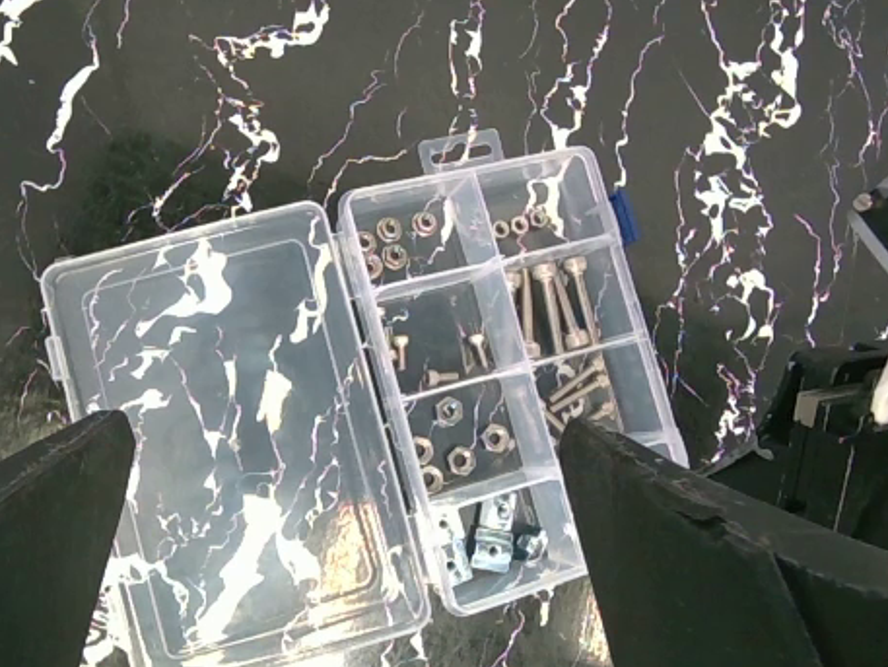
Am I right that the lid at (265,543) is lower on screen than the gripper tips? Yep.
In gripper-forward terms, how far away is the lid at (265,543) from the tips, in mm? Approx. 77 mm.
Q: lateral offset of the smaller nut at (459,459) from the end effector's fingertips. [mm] Estimate: 53 mm to the right.
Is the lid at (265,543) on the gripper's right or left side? The answer is left.
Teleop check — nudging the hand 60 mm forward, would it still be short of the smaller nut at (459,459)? yep
